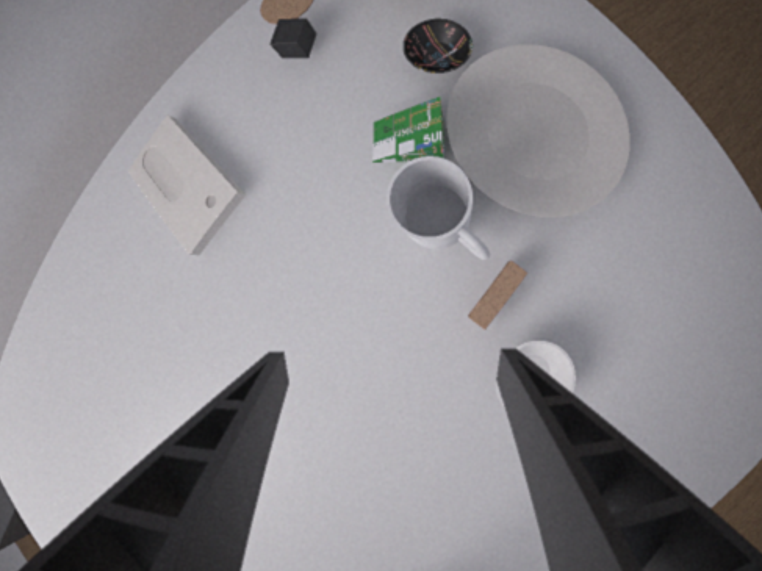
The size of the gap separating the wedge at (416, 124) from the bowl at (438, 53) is 49 mm.
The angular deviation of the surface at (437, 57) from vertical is 89 degrees.
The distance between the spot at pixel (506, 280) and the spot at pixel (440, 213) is 108 mm.
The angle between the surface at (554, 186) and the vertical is 70 degrees.
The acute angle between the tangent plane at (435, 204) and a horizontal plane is 0 degrees.
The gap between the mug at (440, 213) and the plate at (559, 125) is 16 mm.
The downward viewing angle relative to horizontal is 78 degrees.
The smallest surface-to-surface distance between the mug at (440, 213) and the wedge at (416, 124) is 29 mm.
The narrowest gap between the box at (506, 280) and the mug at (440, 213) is 25 mm.
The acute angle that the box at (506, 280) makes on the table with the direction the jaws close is 53 degrees.
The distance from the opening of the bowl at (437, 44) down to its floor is 24 mm.
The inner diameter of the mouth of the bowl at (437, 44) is 79 mm.
